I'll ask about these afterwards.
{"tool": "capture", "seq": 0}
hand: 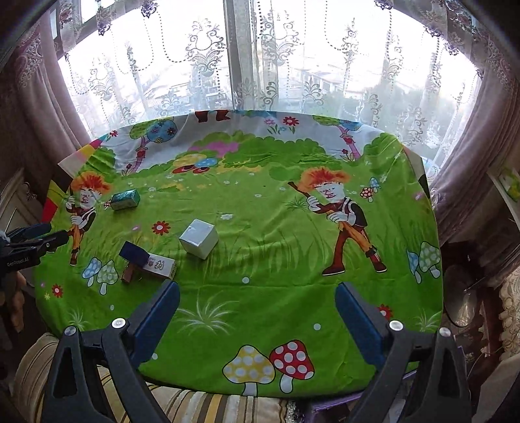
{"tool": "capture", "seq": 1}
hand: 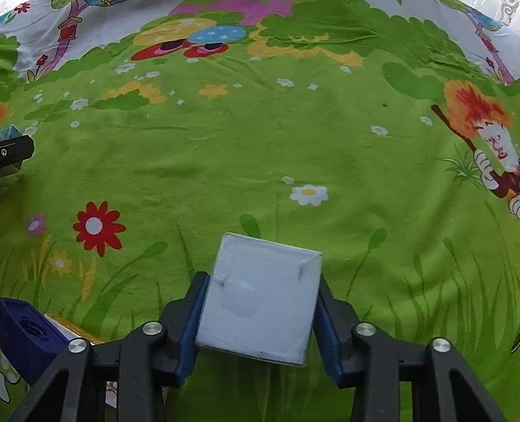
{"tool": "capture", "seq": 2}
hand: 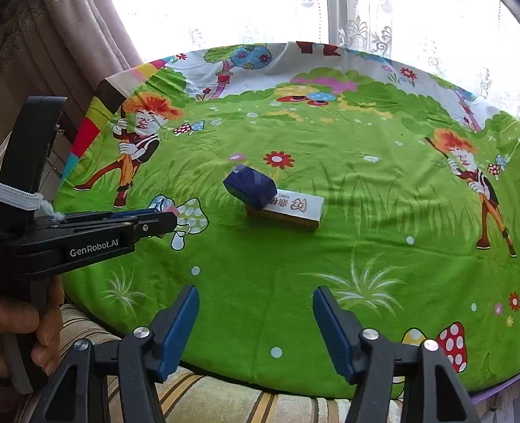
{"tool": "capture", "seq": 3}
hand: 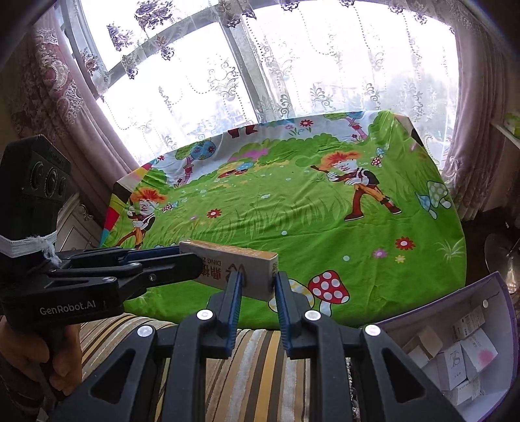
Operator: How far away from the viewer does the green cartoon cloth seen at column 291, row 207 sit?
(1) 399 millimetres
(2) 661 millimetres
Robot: (1)
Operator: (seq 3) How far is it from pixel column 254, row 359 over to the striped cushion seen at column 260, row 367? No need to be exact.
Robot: 12 millimetres
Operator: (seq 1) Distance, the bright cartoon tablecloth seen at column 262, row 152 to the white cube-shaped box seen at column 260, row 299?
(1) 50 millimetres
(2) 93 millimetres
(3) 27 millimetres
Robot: (2)
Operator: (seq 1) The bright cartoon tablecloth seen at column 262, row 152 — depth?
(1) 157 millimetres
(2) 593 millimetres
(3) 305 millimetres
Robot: (1)
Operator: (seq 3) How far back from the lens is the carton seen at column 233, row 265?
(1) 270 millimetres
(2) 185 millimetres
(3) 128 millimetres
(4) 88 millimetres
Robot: (3)
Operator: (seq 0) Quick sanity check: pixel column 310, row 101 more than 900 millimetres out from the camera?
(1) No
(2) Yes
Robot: (1)
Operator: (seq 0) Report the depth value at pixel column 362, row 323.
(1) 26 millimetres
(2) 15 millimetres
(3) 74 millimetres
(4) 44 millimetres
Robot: (3)
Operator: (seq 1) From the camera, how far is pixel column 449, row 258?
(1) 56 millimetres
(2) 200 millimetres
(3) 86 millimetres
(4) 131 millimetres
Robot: (4)
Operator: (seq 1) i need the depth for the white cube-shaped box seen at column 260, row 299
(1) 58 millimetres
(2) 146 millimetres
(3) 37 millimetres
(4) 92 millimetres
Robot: (4)
